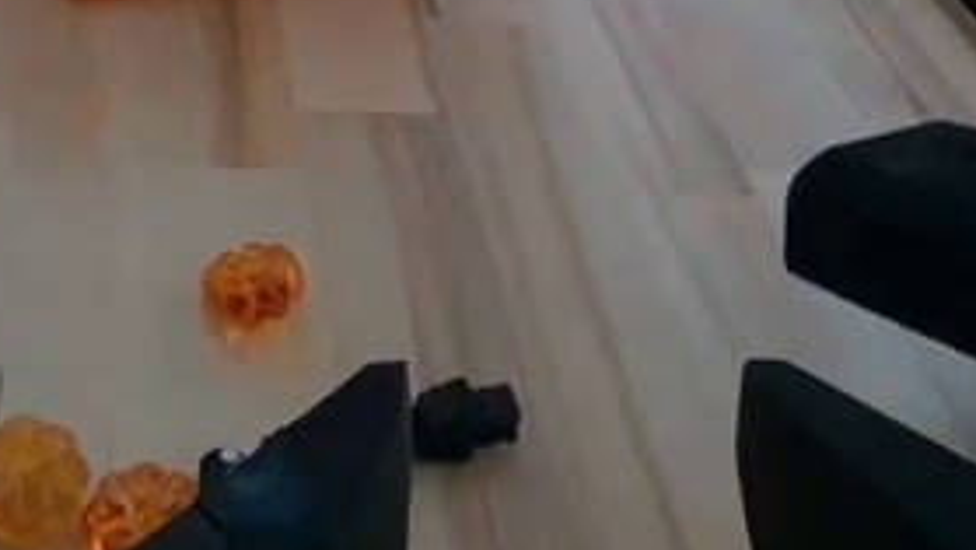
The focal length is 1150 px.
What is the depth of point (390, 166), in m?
0.316
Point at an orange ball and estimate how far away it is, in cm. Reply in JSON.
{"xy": [19, 485], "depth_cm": 20.8}
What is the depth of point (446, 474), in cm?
24.6
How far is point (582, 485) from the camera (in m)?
0.252
